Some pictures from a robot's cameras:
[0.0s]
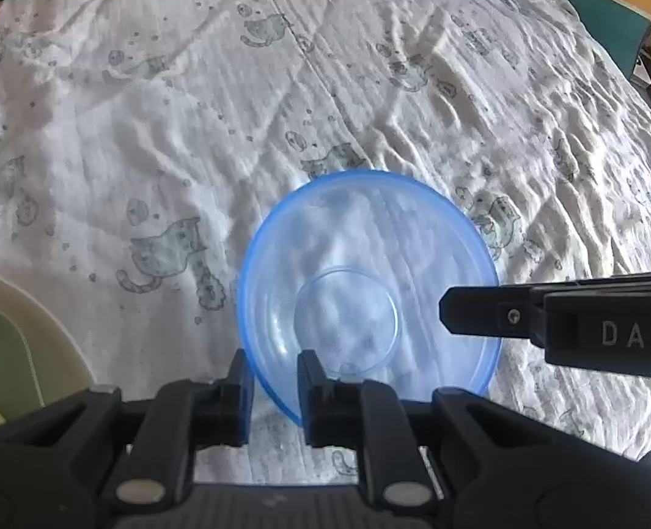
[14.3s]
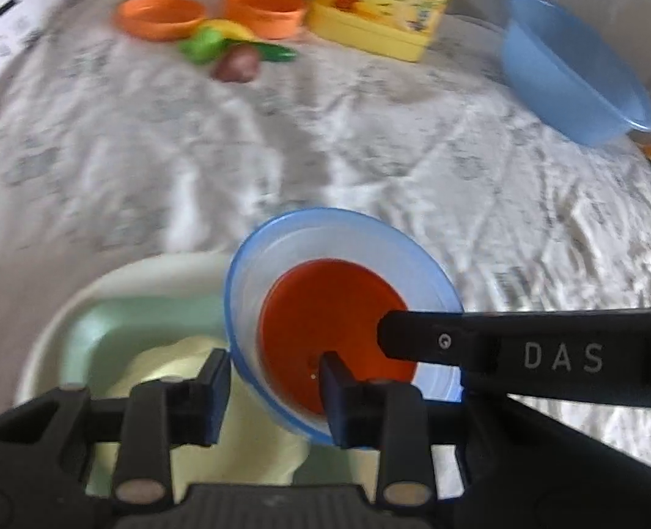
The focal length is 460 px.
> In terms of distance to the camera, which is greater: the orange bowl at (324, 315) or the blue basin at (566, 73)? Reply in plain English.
My answer is the blue basin.
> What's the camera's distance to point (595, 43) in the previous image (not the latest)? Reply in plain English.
It's about 0.444 m away.
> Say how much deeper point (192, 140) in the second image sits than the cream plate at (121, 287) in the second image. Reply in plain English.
Roughly 0.103 m farther from the camera.
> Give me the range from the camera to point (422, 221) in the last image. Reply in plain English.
The camera is 0.355 m from point (422, 221) in the last image.
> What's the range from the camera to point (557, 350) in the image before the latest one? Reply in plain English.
Maybe 0.105 m.
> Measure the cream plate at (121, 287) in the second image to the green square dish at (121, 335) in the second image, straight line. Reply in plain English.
~0.027 m
